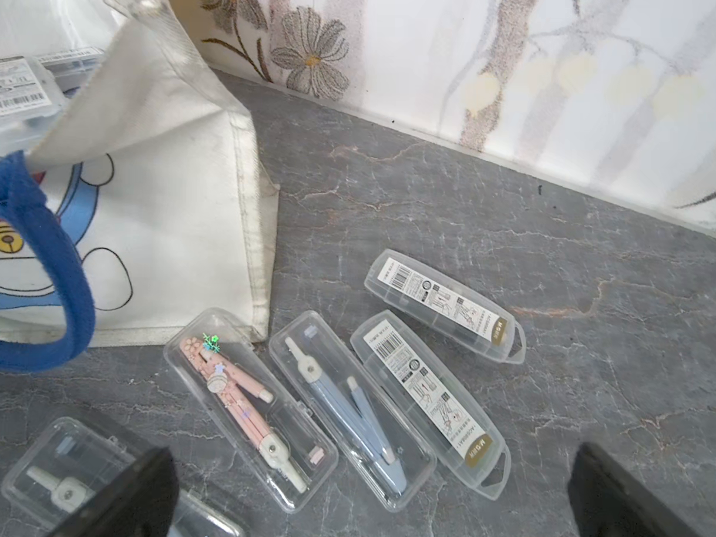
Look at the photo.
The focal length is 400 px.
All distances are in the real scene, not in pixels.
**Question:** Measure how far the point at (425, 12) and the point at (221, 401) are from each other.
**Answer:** Straight line: 0.385 metres.

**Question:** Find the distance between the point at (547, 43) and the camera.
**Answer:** 0.377 metres.

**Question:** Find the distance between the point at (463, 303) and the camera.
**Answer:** Depth: 0.338 metres.

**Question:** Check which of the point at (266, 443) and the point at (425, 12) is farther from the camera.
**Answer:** The point at (425, 12).

